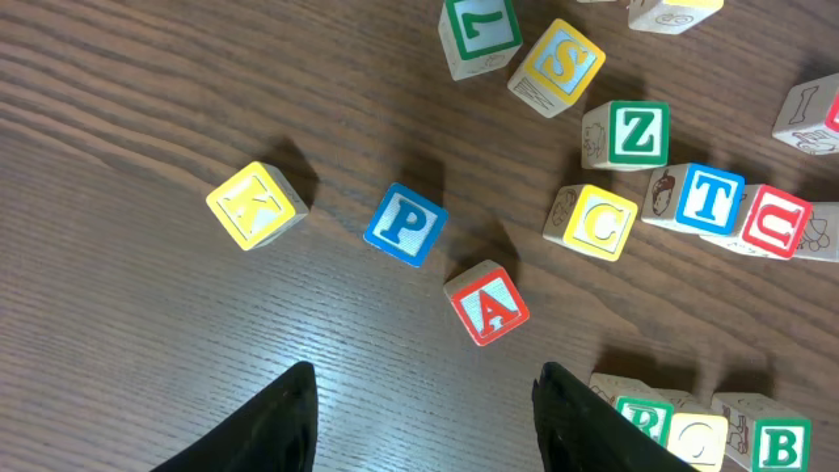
Operator: To slide the yellow-faced cube at (593,215) until it touches the block at (257,207), which way, left or right, must the yellow-faced cube at (593,215) be pushed as seen in the image? Answer in JSON.
Robot: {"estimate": "left"}
Operator: After img = np.flipud(img), which side of the block at (257,207) is the yellow-faced cube at (593,215) on, left or right? Answer in JSON.
Robot: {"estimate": "right"}
